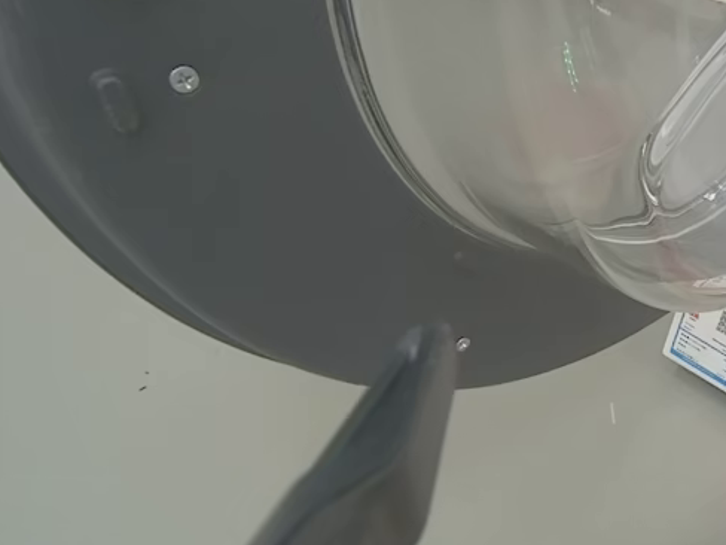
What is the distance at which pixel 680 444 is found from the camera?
61.4 centimetres

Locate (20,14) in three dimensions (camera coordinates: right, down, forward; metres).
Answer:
(-0.072, -0.056, 0.179)

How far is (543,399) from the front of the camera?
0.667m

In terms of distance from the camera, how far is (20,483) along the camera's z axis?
0.656 meters

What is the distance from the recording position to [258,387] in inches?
27.84

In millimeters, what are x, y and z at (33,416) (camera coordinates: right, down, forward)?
(-257, 115, 702)

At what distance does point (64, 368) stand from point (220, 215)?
1.833 ft

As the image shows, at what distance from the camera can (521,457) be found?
2.055 ft

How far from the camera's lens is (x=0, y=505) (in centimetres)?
64.2

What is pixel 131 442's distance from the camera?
2.218 feet

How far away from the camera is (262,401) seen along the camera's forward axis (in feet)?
2.282

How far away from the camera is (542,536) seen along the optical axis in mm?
570

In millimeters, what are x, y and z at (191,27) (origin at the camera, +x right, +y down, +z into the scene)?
(-40, -59, 192)
